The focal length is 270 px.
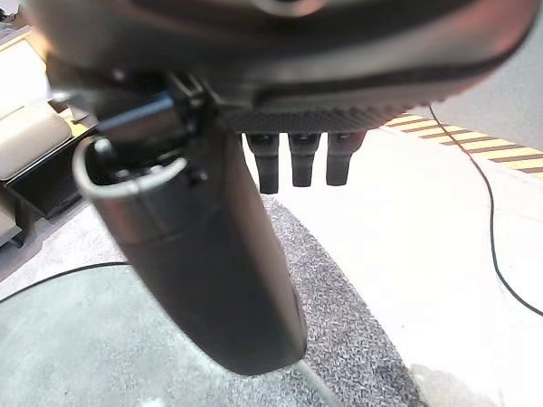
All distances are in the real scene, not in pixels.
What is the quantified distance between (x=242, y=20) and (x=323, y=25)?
0.014 m

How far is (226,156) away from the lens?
0.064 metres

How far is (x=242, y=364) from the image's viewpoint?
0.266 feet

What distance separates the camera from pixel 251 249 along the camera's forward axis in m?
0.069

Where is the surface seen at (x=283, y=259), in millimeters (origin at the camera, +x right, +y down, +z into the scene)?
(4, 19, 92)

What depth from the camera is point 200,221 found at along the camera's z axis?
0.060 metres

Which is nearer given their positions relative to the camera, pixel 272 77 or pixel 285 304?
pixel 272 77

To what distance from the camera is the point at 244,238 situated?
0.068 m

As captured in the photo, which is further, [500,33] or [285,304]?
[285,304]

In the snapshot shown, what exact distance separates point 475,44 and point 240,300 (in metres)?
0.077

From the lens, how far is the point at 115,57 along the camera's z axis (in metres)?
0.050

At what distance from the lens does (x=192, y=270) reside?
63 mm

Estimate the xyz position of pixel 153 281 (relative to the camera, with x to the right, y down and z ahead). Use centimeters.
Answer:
(-2.8, 1.8, 6.4)

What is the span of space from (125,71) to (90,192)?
0.081 feet

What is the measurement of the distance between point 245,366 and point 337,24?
0.089m

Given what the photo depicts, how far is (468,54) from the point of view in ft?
0.178

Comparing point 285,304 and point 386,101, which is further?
point 285,304

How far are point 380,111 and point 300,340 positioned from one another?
81 millimetres

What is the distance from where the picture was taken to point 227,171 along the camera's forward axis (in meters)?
0.064

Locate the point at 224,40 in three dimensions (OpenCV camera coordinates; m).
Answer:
(-0.008, -0.028, 0.048)

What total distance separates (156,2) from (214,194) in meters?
0.035
